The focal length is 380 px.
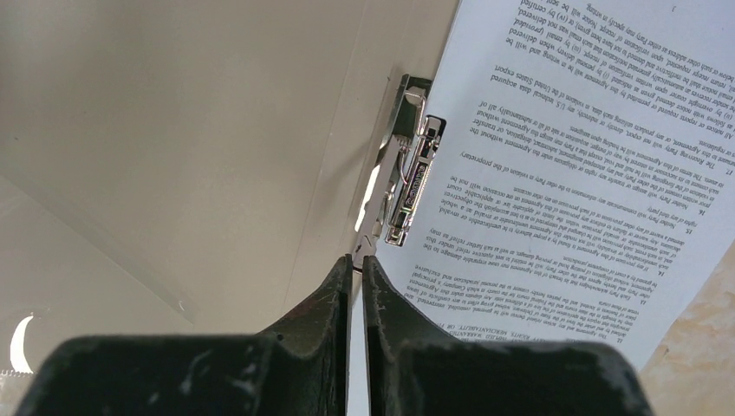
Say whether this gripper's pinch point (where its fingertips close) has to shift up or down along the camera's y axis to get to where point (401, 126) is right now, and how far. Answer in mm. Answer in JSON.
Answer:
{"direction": "up", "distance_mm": 62}

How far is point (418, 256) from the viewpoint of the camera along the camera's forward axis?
0.21 meters

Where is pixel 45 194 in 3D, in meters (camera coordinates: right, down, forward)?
(-0.148, -0.007, 0.169)

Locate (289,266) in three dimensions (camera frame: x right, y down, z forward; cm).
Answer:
(-4.2, 3.0, 19.9)

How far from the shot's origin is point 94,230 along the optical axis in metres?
0.18

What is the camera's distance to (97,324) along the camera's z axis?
0.634 feet

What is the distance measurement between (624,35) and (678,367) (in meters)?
0.24

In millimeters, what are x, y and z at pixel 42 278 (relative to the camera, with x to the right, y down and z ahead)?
(-160, 33, 181)

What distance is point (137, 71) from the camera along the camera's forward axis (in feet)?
0.52

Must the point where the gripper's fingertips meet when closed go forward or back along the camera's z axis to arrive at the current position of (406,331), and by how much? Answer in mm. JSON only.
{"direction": "back", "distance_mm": 72}

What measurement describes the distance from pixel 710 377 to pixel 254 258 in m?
0.35

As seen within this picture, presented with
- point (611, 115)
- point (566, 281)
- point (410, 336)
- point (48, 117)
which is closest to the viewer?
point (410, 336)

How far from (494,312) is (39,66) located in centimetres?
25.7

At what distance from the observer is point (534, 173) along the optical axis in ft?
0.66

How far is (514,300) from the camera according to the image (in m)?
0.23

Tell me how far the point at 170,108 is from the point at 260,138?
0.04 metres

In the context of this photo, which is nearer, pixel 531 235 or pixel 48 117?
pixel 48 117

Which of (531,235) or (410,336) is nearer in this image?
(410,336)

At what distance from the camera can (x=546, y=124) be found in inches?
7.65

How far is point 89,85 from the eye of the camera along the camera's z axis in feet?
0.52

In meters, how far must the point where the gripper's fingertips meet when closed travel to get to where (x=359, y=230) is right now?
0.05

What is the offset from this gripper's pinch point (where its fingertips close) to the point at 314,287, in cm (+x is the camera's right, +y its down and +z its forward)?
(-2.5, 2.1, 5.6)

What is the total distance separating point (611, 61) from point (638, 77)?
0.02 m

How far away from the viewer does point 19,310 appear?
185 millimetres

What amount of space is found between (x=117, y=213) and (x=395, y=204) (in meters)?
0.14

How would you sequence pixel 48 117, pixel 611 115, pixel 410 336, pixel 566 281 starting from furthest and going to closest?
pixel 566 281
pixel 611 115
pixel 48 117
pixel 410 336

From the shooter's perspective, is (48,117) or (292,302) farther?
(292,302)
